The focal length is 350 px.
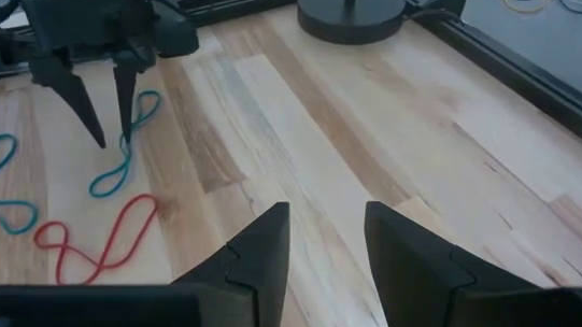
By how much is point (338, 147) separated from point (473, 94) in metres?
0.179

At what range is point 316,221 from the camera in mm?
295

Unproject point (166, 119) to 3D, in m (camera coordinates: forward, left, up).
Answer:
(0.380, 0.135, 0.047)

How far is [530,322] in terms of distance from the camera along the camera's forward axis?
0.139 ft

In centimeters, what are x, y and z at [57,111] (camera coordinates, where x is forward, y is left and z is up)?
(39.4, 26.4, 5.9)

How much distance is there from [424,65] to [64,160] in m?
0.416

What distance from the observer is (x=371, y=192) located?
1.022 ft

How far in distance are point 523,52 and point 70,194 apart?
7.634 ft

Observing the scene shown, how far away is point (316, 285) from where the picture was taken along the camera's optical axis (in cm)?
26.1

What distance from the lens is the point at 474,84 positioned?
15.85 inches

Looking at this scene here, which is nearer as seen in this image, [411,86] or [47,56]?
[47,56]

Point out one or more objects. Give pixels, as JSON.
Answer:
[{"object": "blue band", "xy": [122, 169]}]

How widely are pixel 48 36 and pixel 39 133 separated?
16.8 cm

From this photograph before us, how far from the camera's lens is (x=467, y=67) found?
42.4 cm

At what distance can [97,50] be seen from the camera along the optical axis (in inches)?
11.59

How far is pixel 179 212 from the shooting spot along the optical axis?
0.305m

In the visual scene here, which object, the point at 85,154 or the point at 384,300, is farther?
the point at 85,154

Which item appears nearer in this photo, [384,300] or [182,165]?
[384,300]
